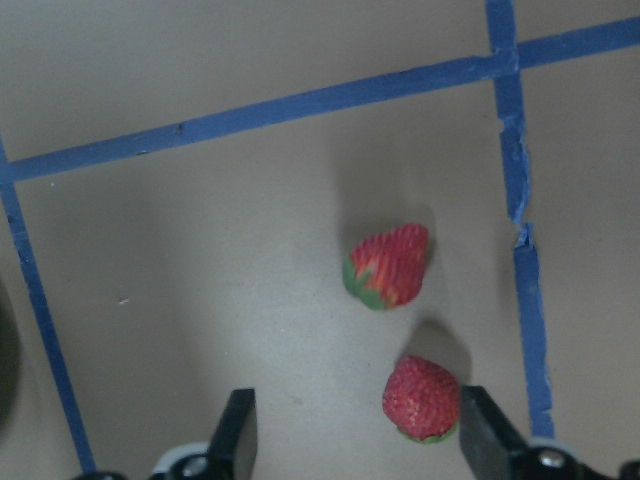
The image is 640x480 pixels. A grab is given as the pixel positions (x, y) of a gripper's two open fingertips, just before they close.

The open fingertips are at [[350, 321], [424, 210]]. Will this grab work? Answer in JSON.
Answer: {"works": false, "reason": "slips"}

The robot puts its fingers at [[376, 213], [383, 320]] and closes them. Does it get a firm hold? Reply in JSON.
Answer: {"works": true}

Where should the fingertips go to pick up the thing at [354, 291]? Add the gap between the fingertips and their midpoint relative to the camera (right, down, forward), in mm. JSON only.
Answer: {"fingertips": [[372, 207], [399, 326]], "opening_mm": 54, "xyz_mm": [28, 12, 198]}

